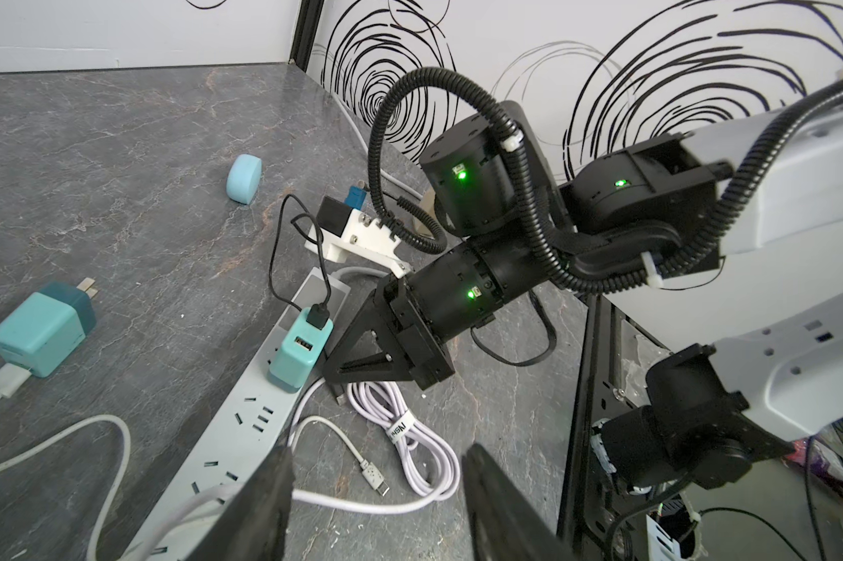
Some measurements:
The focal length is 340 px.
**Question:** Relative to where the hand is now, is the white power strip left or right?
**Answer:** left

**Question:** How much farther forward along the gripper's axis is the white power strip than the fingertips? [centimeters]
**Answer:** 9.6

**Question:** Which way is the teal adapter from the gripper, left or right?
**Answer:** left

